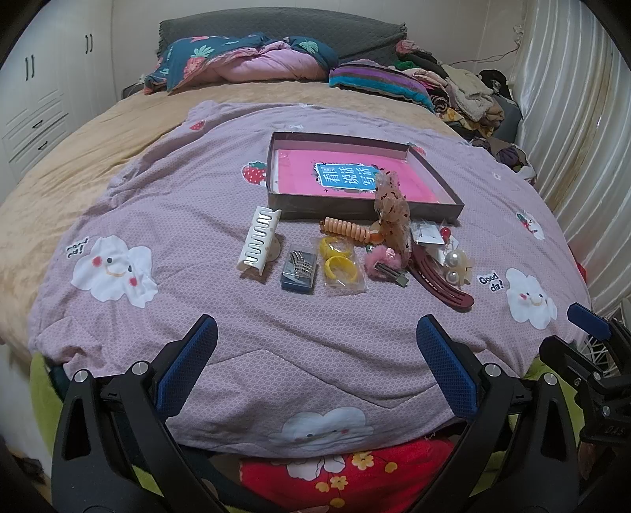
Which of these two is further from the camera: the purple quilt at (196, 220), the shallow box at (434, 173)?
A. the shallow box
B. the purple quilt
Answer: A
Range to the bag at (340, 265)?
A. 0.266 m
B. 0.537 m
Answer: A
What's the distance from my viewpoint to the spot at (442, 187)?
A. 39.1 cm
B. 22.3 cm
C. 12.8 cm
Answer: A
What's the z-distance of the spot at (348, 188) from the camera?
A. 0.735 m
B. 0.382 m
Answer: B
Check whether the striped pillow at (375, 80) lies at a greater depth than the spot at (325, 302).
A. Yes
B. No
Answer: A
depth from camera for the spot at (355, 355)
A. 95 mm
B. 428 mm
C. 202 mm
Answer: C
